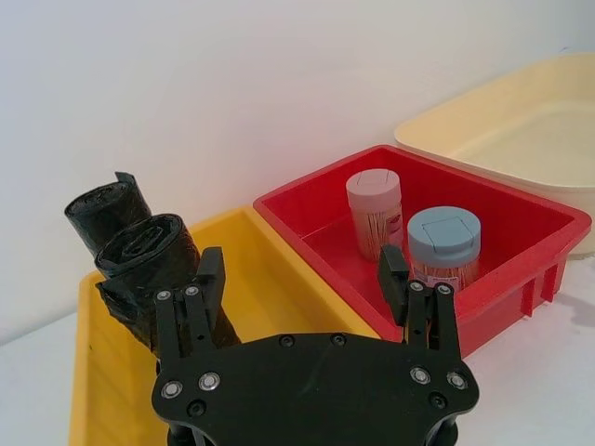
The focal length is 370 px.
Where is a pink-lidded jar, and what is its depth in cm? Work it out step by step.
Pixel: (376, 218)
Edge pixels: (353, 218), (400, 211)
Span in the image = √((400 - 353)² + (218 - 211)²) = 48 px
Real span ≈ 4.8 cm
Distance = focal length · real span / span in the image = 370 · 4.8 / 48 = 37.0 cm
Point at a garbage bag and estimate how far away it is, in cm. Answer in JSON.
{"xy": [144, 255], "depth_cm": 17.0}
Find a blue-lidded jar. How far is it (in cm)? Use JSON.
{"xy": [445, 243], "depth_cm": 25.7}
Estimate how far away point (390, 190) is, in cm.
34.9
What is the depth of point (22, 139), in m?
0.329
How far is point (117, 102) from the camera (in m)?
0.352
